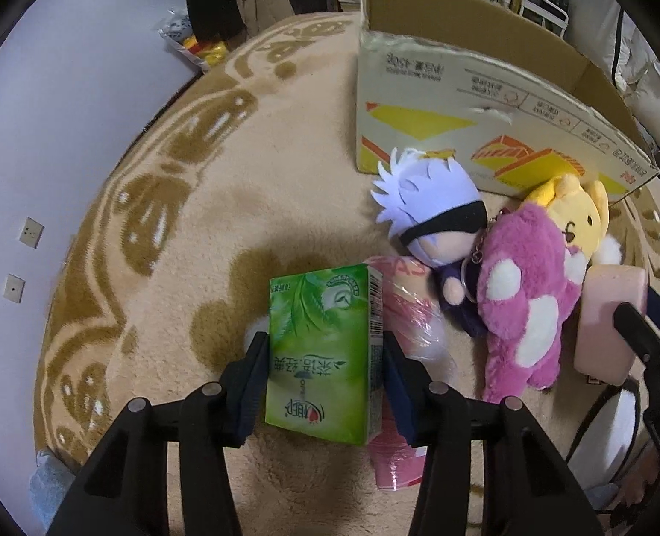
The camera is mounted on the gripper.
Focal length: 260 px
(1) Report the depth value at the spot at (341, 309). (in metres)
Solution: 0.104
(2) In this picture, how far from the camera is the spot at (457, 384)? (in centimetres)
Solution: 13.7
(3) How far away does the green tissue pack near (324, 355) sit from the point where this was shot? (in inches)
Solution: 4.0
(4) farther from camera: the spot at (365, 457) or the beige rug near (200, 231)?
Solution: beige rug near (200, 231)
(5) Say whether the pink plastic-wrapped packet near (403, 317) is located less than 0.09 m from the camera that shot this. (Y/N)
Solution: N.
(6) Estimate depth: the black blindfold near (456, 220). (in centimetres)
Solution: 12.2
